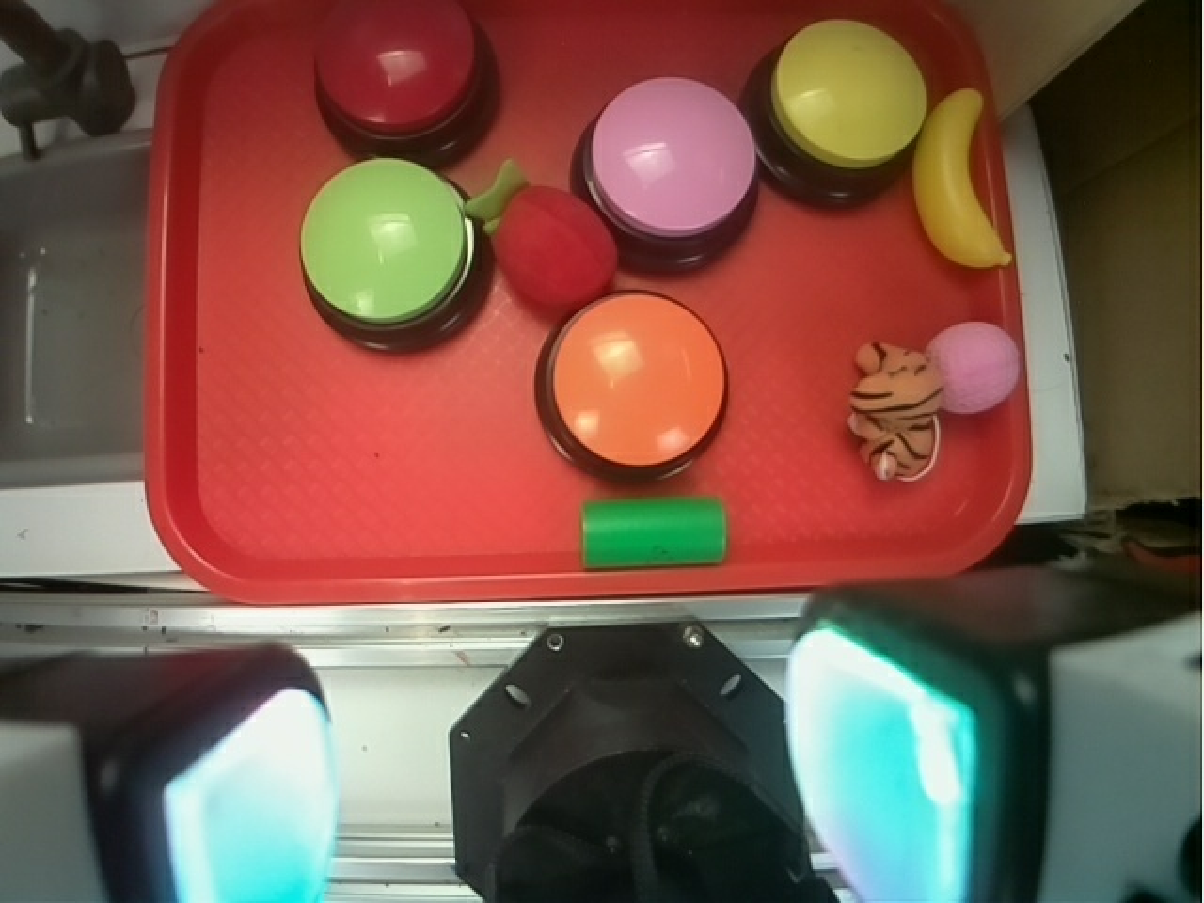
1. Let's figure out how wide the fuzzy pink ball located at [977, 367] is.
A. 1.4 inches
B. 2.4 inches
A
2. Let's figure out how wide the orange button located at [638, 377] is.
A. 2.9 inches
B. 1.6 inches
A
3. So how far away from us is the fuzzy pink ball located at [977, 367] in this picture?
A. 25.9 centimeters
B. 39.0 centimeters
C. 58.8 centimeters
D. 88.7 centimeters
A
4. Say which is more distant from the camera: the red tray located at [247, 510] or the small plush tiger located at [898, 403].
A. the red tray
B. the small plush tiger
A
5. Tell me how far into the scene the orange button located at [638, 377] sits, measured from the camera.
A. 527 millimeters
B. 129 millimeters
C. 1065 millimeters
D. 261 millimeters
D
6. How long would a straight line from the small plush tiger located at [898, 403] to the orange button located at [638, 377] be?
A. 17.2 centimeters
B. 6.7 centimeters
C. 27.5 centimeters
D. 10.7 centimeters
D
